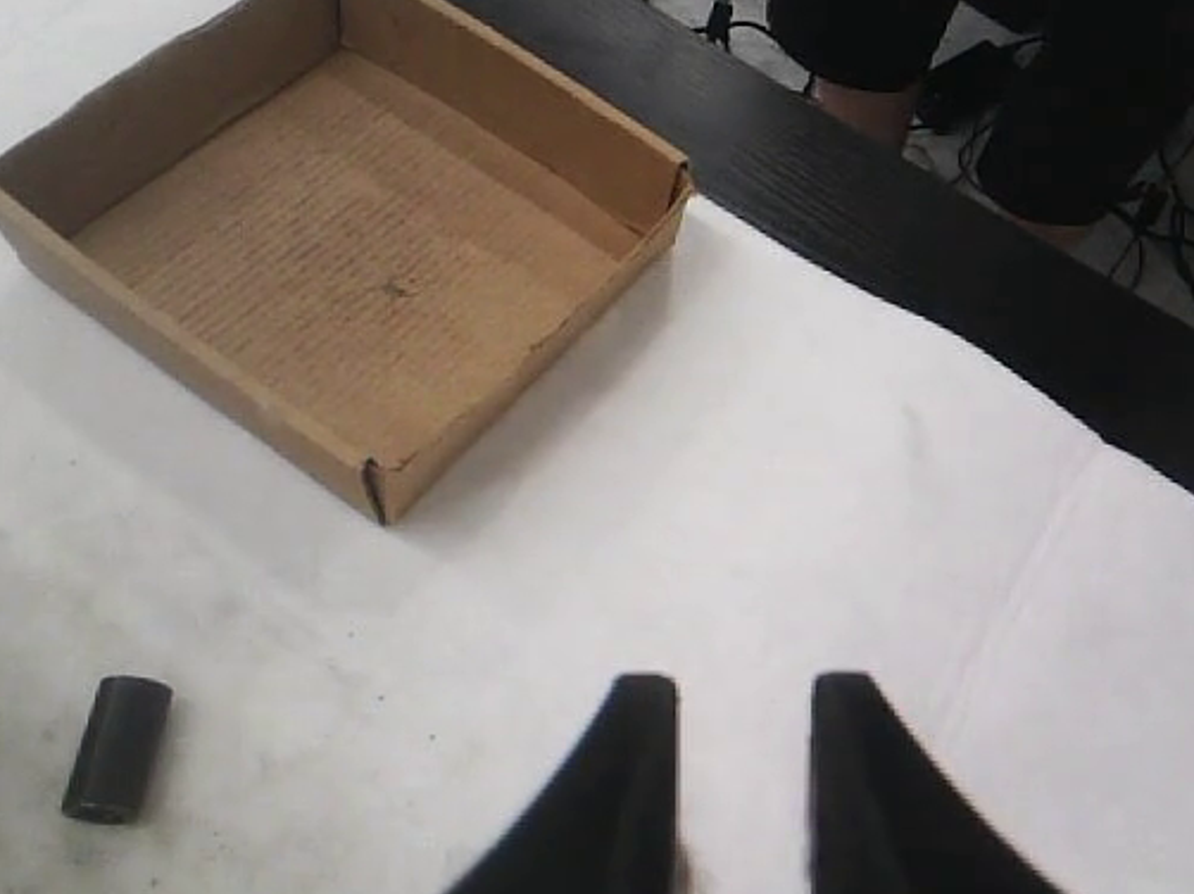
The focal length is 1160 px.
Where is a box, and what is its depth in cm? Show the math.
Pixel: (343, 208)
Opposite edges: (147, 59), (553, 357)
Span in the image = √((553 - 147)² + (357 - 59)²) = 504 px
True span ≈ 16.7 cm
Distance from the camera = focal length × true span / span in the image = 1160 × 16.7 / 504 = 38.4 cm
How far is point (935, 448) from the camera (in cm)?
39.9
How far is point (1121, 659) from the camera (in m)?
0.37
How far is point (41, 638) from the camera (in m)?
0.32
